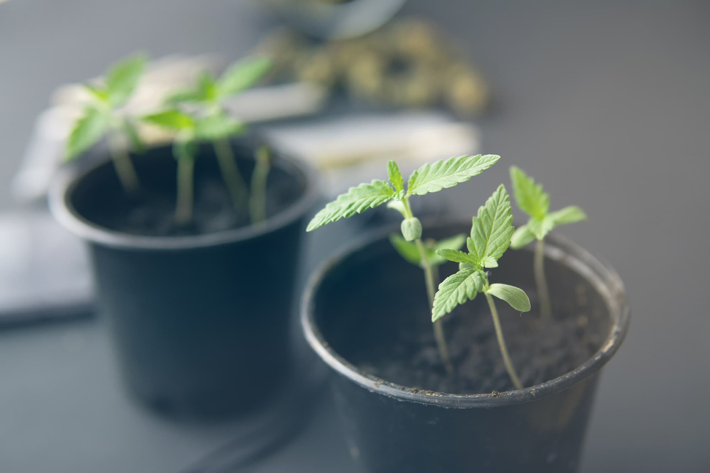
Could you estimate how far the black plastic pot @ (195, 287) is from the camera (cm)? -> 34.4 centimeters.
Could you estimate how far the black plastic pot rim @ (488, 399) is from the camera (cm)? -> 26.8 centimeters.
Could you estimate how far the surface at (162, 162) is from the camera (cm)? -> 40.3 centimeters.
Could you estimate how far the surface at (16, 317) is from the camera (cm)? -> 42.4 centimeters.
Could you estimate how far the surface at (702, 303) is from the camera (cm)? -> 41.0 centimeters.
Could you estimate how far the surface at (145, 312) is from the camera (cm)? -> 35.0 centimeters.
